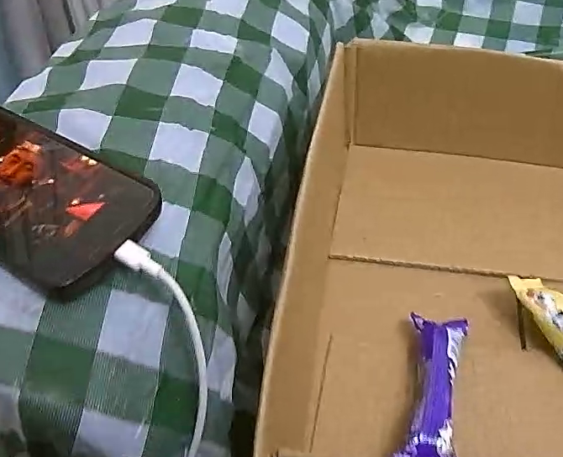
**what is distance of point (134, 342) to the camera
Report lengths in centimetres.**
27.0

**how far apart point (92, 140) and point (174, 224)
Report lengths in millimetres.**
71

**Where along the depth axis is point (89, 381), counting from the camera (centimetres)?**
25.0

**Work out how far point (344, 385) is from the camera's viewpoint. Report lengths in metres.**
0.360

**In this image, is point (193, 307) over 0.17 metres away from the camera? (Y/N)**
Y.

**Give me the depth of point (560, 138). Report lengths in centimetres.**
47.5

